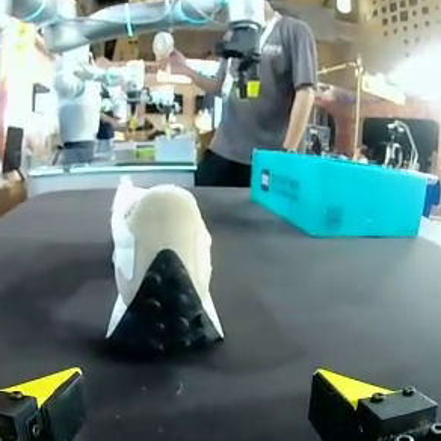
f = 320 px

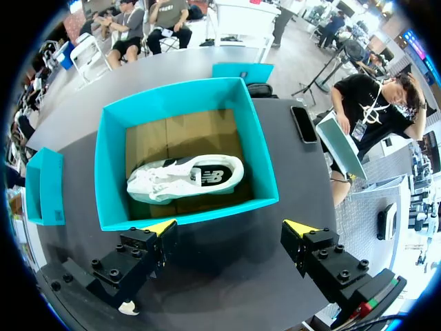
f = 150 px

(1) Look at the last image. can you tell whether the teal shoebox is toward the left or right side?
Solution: left
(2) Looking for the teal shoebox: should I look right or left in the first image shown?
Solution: right
